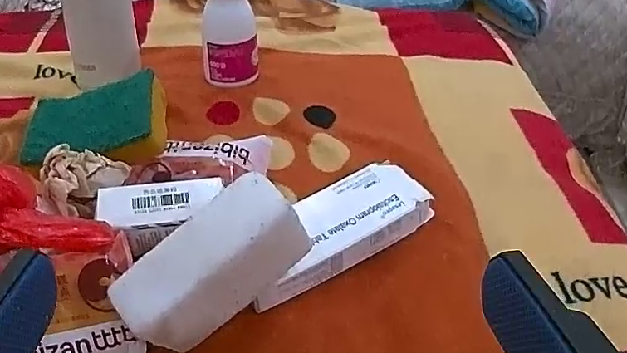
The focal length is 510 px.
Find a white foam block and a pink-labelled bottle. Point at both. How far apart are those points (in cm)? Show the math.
White foam block: at (241, 239), depth ≈ 20.5 cm
Pink-labelled bottle: at (227, 14), depth ≈ 42.9 cm
Gap in the image plane ≈ 13.6 cm
Depth gap = 42.9 - 20.5 = 22.4 cm
Distance = √(gap in the image plane² + depth gap²) = √(13.6² + 22.4²) = 26.2 cm
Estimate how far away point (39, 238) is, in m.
0.223
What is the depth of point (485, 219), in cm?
29.9
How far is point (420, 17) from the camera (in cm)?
57.7
